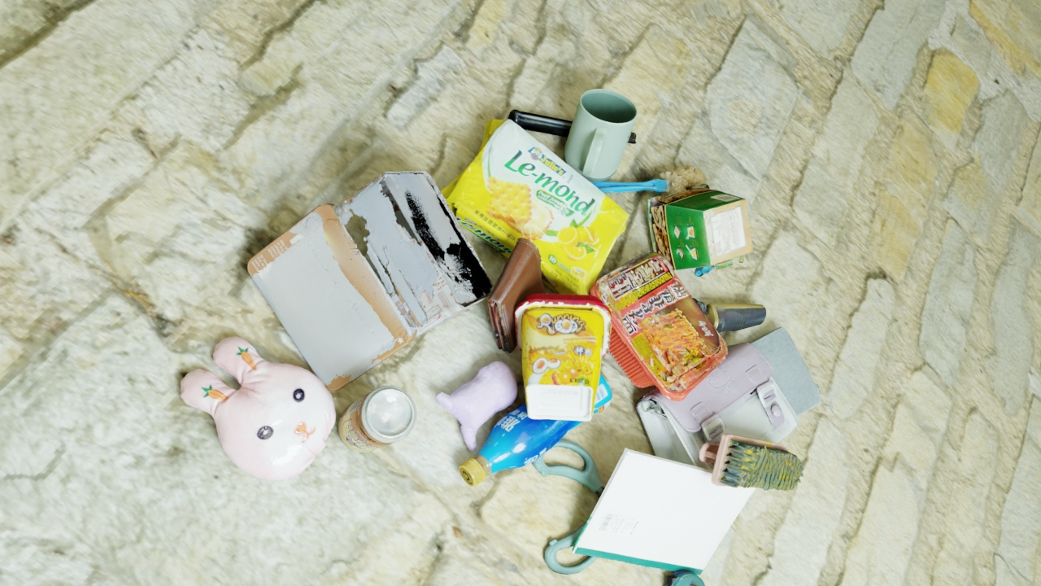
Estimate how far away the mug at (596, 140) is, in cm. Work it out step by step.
Opposite edges: (615, 92), (586, 178)
Actual size across the line of sight ≈ 12.6 cm
Size in the image = √((615 − 586)² + (178 − 92)²) = 91 px
Focal length ≈ 750 px
Distance from the camera = focal length × actual size / size in the image = 750 × 12.6 / 91 = 103.8 cm
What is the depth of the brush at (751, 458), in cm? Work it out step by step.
Opposite edges: (699, 456), (802, 469)
Actual size across the line of sight ≈ 12.9 cm
Size in the image = √((802 − 699)² + (469 − 456)²) = 104 px
Distance from the camera = focal length × actual size / size in the image = 750 × 12.9 / 104 = 93.0 cm
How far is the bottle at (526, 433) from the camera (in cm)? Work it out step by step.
Opposite edges: (459, 467), (595, 468)
Actual size across the line of sight ≈ 16.7 cm
Size in the image = √((595 − 459)² + (468 − 467)²) = 136 px
Distance from the camera = focal length × actual size / size in the image = 750 × 16.7 / 136 = 92.1 cm
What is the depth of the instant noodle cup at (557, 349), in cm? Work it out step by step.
Opposite edges: (560, 294), (560, 420)
Actual size across the line of sight ≈ 14.9 cm
Size in the image = 420 − 294 = 126 px
Distance from the camera = focal length × actual size / size in the image = 750 × 14.9 / 126 = 88.7 cm
